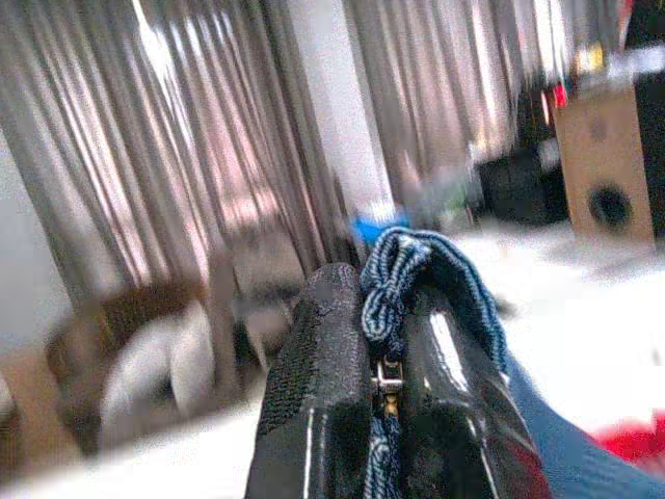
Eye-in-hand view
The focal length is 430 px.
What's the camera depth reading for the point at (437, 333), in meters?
0.065
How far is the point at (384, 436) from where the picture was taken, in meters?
0.066
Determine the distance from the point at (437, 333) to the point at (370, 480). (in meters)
0.024
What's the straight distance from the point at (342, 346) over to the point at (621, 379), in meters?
0.552
